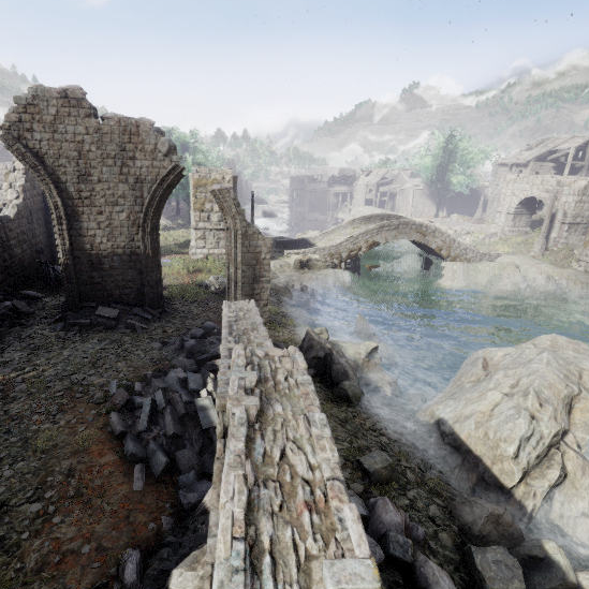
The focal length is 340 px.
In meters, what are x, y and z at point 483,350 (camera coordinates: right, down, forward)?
(7.01, 2.03, 13.17)

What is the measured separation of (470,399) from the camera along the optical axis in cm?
980

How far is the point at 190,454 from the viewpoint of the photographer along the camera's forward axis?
660 cm

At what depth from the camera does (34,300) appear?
14.1m

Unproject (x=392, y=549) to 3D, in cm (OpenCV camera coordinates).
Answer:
(138, 361, 515)

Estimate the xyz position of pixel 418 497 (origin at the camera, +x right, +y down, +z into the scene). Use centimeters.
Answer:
(250, 407, 726)

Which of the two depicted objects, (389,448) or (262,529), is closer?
(262,529)

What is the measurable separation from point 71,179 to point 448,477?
13.8m

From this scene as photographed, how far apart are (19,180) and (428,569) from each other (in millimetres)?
21973

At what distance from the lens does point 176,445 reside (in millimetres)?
6744

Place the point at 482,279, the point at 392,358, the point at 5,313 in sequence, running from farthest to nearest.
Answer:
the point at 482,279 → the point at 392,358 → the point at 5,313

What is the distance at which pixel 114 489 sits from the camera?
571cm

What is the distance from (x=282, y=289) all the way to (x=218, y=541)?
60.6 ft

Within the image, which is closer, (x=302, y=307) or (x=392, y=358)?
(x=392, y=358)

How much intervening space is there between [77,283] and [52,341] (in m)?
2.70

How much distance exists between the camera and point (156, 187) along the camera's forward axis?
1154cm

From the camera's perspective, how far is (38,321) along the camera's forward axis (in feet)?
39.5

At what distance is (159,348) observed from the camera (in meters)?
10.8

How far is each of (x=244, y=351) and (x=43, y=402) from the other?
629 cm

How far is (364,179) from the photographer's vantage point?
2867 inches

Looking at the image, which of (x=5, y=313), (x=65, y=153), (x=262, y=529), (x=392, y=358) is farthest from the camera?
(x=392, y=358)

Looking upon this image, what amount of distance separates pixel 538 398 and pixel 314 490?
8160 millimetres

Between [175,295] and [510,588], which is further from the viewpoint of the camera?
[175,295]
